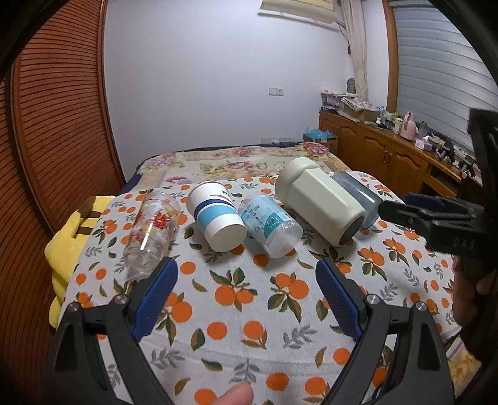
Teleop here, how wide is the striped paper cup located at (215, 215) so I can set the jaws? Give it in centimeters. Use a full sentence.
The striped paper cup located at (215, 215) has a width of 5.5 centimeters.

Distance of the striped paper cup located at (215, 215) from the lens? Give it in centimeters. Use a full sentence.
The distance from the camera to the striped paper cup located at (215, 215) is 23.4 centimeters.

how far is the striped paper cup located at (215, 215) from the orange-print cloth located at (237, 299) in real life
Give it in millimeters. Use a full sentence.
From the orange-print cloth located at (237, 299) to the striped paper cup located at (215, 215) it is 104 millimeters.

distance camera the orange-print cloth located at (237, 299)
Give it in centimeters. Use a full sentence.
Looking through the camera, the orange-print cloth located at (237, 299) is about 19.6 centimeters away.

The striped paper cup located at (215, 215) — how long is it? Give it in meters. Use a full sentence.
Lengthwise, the striped paper cup located at (215, 215) comes in at around 0.104 meters.

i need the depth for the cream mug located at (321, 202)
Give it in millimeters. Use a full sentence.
In camera coordinates, the cream mug located at (321, 202) has a depth of 244 millimeters.

